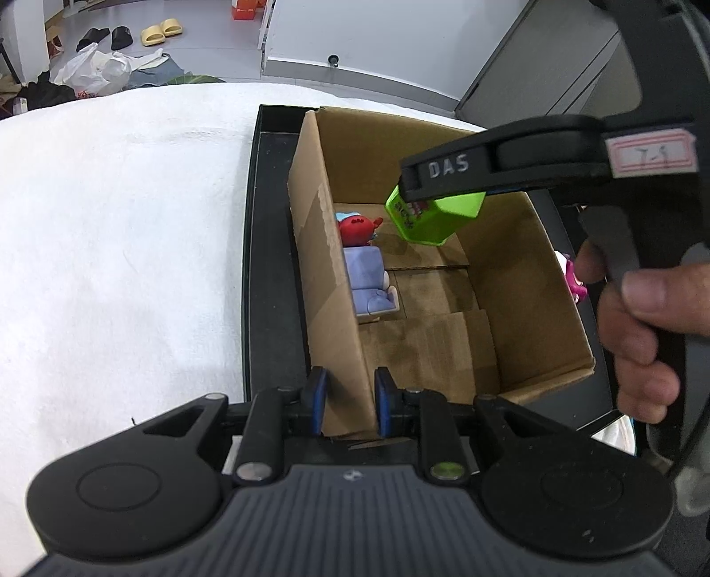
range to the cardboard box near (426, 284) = 27.3 centimetres
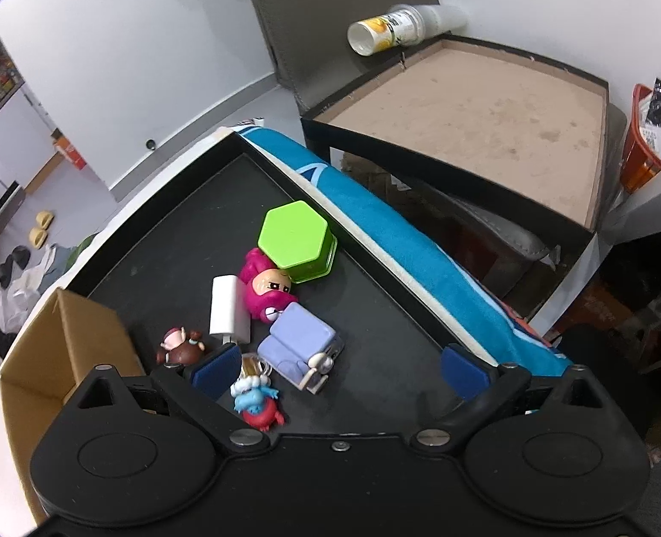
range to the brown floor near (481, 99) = 38.1 centimetres
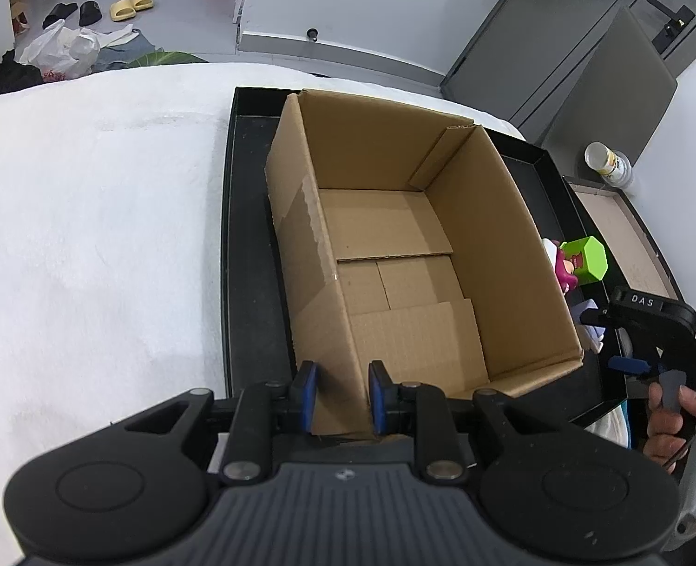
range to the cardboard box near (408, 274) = 27.8 centimetres
